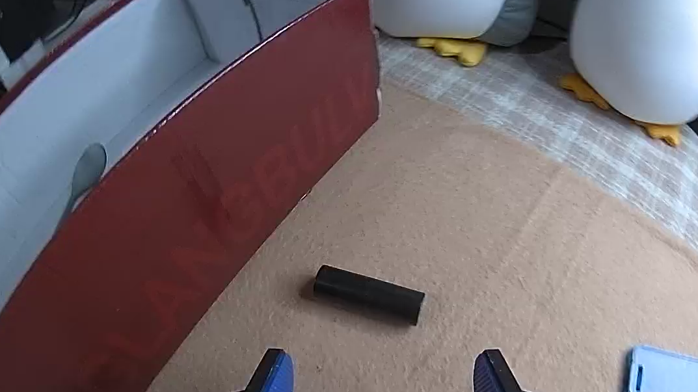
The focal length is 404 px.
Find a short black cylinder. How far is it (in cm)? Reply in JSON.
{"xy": [369, 294], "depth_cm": 18.5}
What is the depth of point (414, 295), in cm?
18.3
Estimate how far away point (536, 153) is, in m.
0.236
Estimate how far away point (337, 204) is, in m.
0.224
